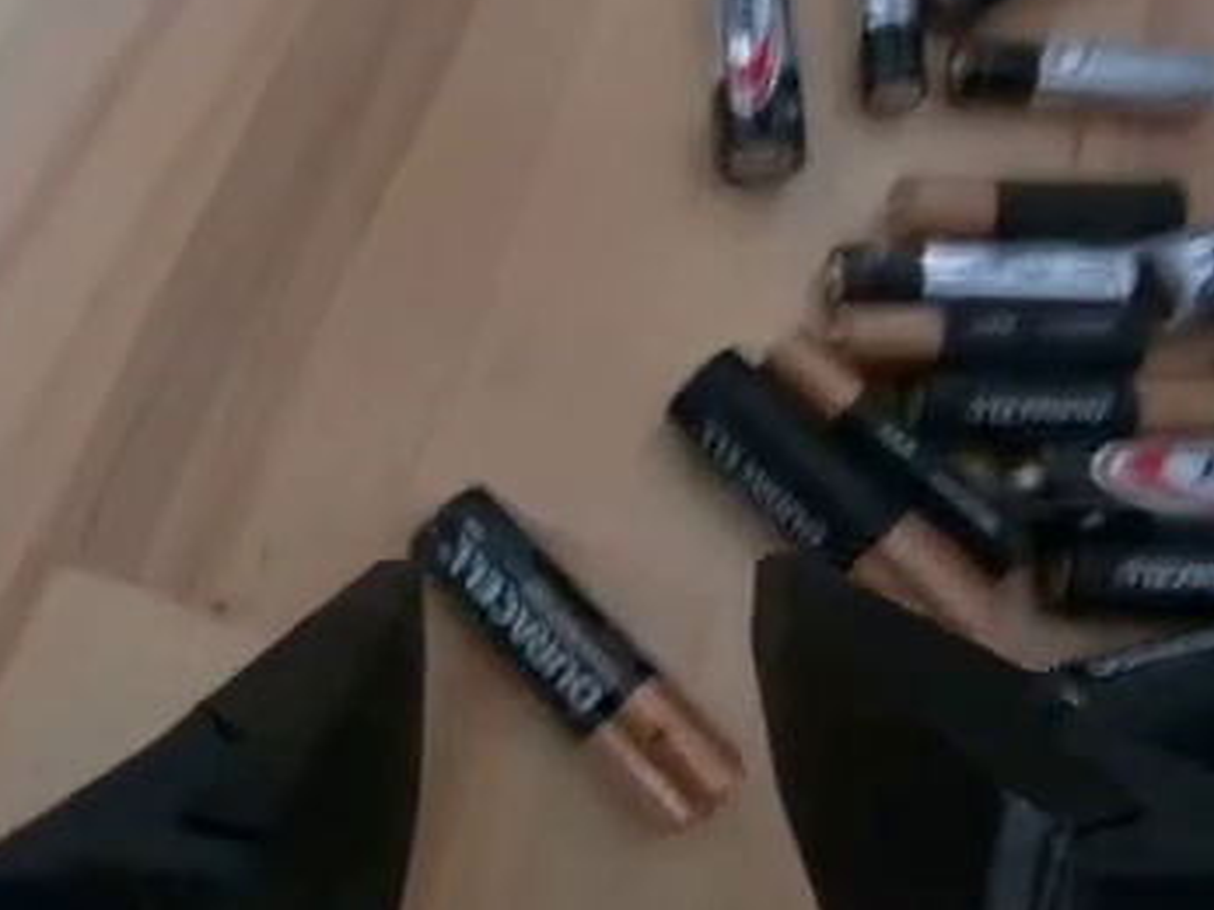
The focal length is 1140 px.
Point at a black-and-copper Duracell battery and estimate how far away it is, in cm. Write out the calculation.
Pixel: (551, 631)
Endpoints: (435, 512), (717, 805)
Size in the image = √((717 - 435)² + (805 - 512)²) = 407 px
Real size ≈ 4.8 cm
Distance from the camera = focal length × real size / size in the image = 1140 × 4.8 / 407 = 13.4 cm
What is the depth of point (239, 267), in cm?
17.2
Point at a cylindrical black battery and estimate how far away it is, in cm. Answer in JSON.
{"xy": [1212, 687], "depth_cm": 13.7}
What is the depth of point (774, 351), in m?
0.160
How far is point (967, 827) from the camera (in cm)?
6.7
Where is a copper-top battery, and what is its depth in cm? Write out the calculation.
Pixel: (1086, 211)
Endpoints: (886, 210), (1187, 210)
Size in the image = 1187 - 886 = 301 px
Real size ≈ 4.5 cm
Distance from the camera = focal length × real size / size in the image = 1140 × 4.5 / 301 = 17.0 cm
